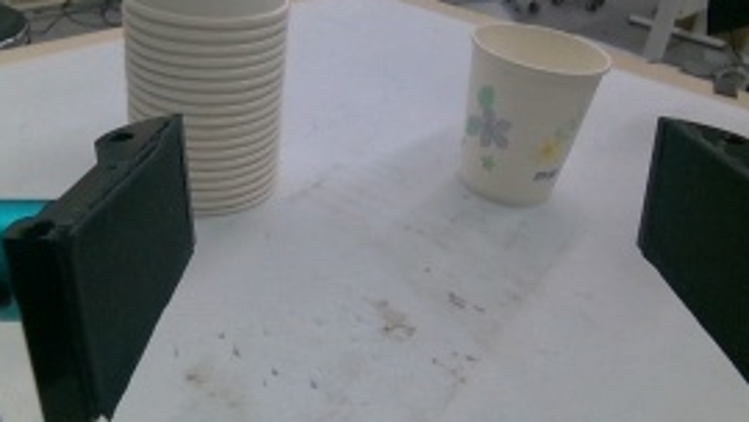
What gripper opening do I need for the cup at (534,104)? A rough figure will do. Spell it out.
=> Six centimetres.
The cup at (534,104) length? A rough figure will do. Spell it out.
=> Ten centimetres.
